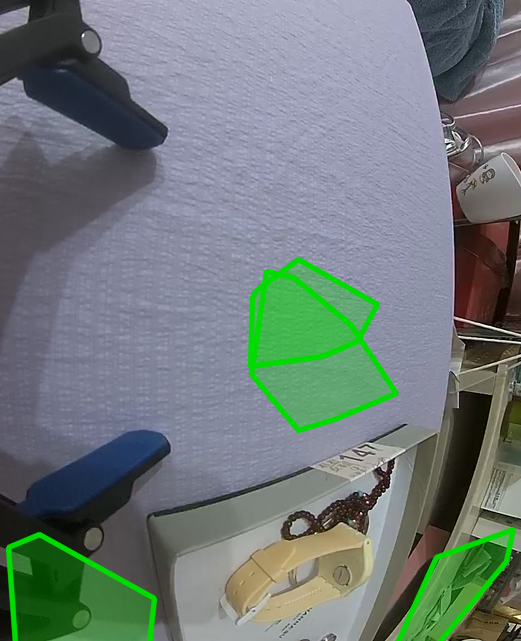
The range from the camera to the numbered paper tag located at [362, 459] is seven inches.
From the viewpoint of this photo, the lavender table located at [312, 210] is six inches away.
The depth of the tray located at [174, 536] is four inches.
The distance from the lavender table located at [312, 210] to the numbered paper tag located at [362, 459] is five inches.
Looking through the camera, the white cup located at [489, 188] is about fifteen inches away.
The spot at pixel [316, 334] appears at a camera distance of six inches.
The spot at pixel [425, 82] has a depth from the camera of ten inches.
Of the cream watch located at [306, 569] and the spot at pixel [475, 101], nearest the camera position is the cream watch located at [306, 569].
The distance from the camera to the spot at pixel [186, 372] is five inches.
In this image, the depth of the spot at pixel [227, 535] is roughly four inches.
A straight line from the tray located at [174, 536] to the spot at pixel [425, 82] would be fifteen inches long.
